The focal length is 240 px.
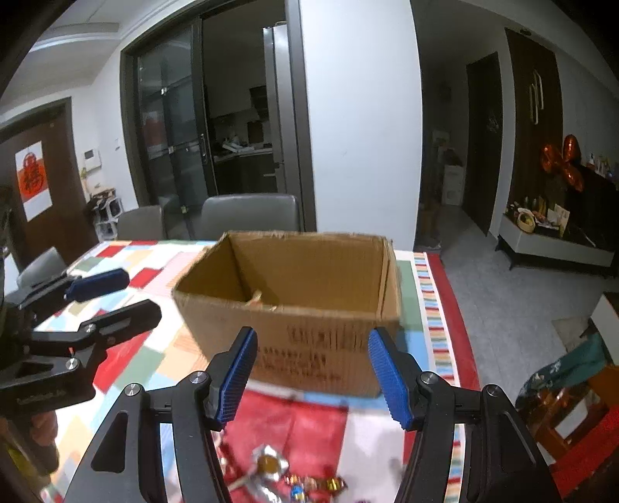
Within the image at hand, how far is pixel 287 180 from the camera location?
1543 millimetres

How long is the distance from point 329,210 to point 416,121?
2.348 feet

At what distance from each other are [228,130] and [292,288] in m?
3.905

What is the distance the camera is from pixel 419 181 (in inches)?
45.28

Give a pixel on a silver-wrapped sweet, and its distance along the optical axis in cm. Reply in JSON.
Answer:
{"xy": [271, 464], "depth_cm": 18.7}

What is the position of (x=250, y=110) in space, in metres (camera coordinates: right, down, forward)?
(-0.978, -2.440, 3.073)

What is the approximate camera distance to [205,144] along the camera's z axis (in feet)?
4.437

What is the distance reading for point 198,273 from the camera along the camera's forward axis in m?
0.273

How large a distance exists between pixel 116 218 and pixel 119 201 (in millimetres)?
189

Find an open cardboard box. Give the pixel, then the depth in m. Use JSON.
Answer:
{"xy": [310, 263], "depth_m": 0.337}

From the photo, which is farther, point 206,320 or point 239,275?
point 239,275

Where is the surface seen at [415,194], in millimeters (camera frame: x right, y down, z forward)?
(568, -400, 1195)

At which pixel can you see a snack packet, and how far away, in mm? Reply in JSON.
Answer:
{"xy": [255, 297], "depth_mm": 372}

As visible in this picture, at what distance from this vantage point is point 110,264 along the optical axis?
2.093 feet

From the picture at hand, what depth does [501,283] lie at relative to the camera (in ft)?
4.819

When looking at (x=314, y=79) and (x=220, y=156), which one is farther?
(x=220, y=156)

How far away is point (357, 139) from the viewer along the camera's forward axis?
1105mm

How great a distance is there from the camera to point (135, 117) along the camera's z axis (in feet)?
4.171

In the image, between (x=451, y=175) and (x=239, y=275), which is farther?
(x=451, y=175)

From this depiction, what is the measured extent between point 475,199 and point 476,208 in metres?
0.127
